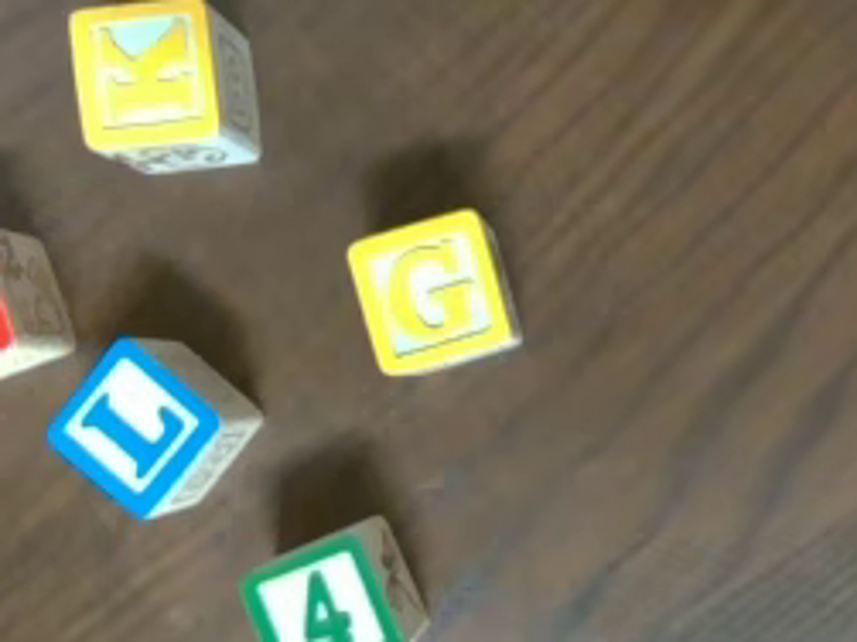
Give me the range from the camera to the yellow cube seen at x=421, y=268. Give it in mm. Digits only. 243
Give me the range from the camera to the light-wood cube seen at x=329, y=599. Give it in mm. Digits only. 250
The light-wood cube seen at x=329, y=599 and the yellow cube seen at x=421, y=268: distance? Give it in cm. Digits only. 7.7
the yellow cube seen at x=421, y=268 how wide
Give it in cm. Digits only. 3.1
